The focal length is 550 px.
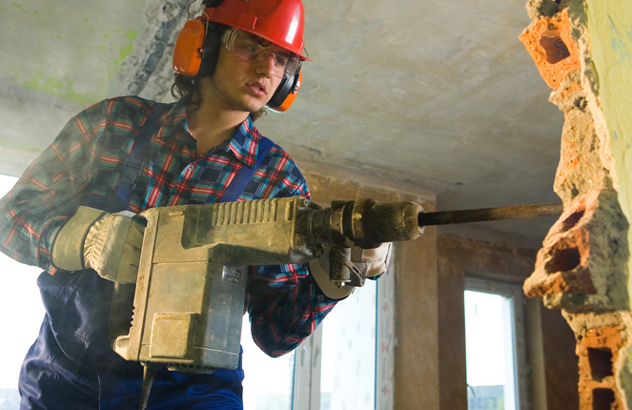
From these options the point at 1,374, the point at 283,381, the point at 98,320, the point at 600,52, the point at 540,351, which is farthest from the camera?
the point at 540,351

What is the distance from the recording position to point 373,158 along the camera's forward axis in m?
4.33

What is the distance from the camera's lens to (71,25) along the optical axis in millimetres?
2730

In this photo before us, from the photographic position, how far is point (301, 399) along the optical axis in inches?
156

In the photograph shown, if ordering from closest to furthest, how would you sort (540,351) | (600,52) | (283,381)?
1. (600,52)
2. (283,381)
3. (540,351)

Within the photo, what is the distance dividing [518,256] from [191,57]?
5.37 metres

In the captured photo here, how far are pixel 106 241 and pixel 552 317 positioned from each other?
5.86 m

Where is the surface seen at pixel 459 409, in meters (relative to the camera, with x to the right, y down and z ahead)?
(1.38, 1.96, 5.35)

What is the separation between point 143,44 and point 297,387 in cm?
252

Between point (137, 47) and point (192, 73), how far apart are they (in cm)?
137

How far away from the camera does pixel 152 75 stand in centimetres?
316

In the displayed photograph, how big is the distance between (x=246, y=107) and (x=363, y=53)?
54.9 inches

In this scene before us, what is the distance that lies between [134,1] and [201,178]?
131 cm

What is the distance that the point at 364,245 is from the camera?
3.73 ft

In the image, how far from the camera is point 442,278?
5664 millimetres

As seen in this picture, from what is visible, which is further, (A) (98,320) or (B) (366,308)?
(B) (366,308)

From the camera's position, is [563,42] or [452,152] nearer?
[563,42]

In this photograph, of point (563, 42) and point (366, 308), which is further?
point (366, 308)

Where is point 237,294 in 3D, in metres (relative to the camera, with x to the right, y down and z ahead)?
(-0.19, 0.22, 1.34)

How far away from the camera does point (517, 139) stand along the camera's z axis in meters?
3.97

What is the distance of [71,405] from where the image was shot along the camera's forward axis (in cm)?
140

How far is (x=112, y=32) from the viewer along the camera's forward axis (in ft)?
9.15

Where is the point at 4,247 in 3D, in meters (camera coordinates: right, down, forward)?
(-0.85, 0.11, 1.51)
